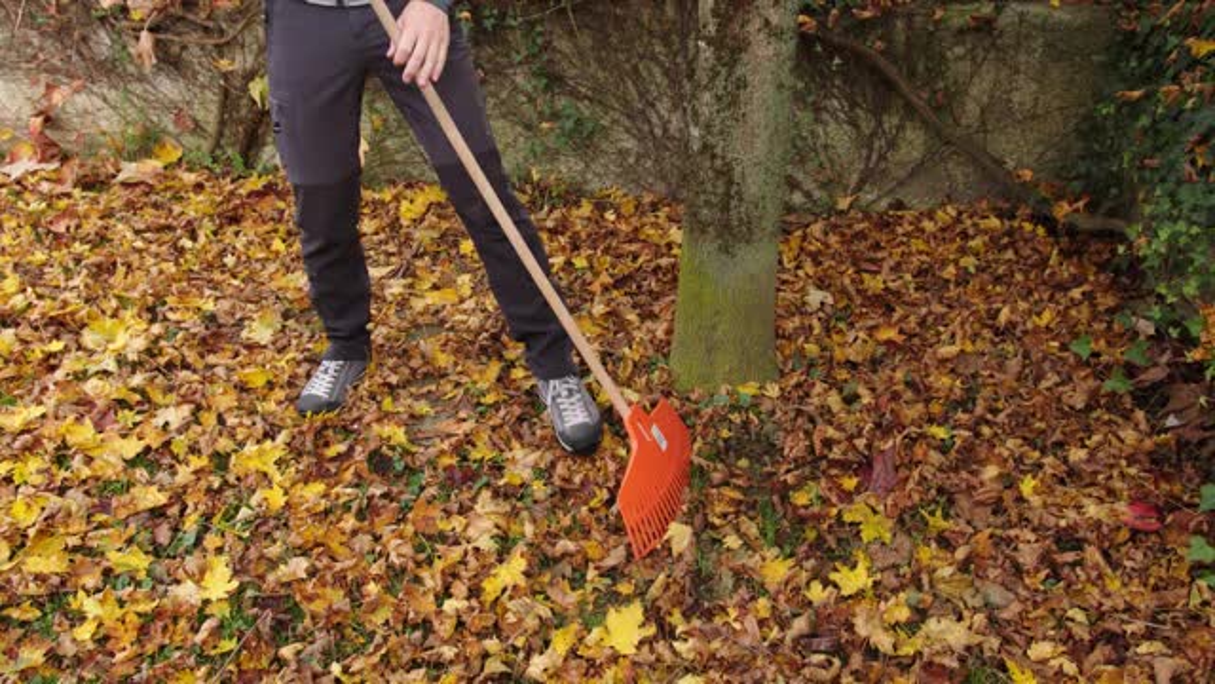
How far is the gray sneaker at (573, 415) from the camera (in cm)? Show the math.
Edges: (558, 378), (590, 453)
True size across the view ≈ 26.1 cm
Apparent size = sqrt((590 - 558)^2 + (453 - 378)^2) = 82 px
Focal length ≈ 870 px
Distance = focal length * true size / apparent size = 870 * 26.1 / 82 = 276.9 cm
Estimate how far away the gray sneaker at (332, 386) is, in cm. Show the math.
Edges: (300, 412), (366, 362)
True size across the view ≈ 28.4 cm
Apparent size = sqrt((366 - 300)^2 + (412 - 362)^2) = 83 px
Distance = focal length * true size / apparent size = 870 * 28.4 / 83 = 297.7 cm
